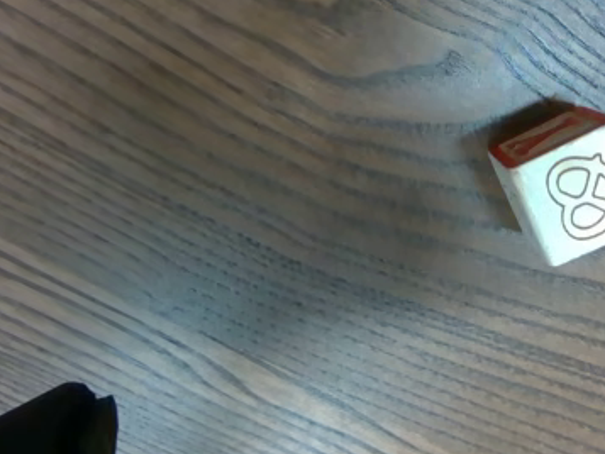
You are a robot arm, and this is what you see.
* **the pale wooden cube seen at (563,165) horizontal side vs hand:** right
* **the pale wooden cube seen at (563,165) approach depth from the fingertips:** 0.060 metres
